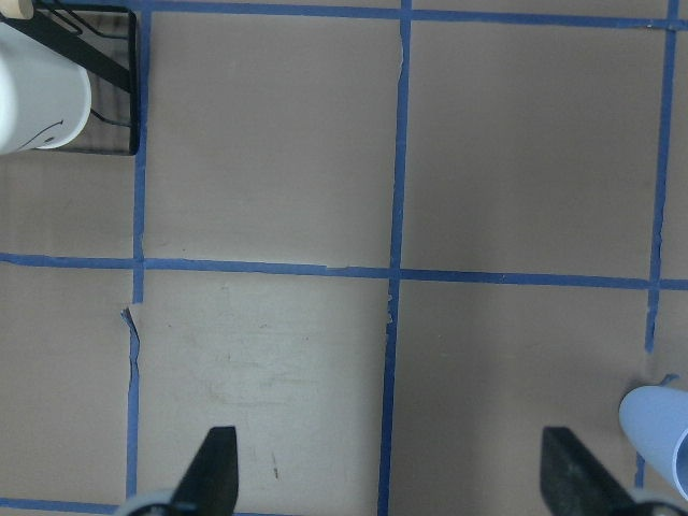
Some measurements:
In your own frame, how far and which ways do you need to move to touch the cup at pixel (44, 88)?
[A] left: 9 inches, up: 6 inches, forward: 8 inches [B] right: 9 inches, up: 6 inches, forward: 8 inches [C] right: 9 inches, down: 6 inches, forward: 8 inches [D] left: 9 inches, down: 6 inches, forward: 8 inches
A
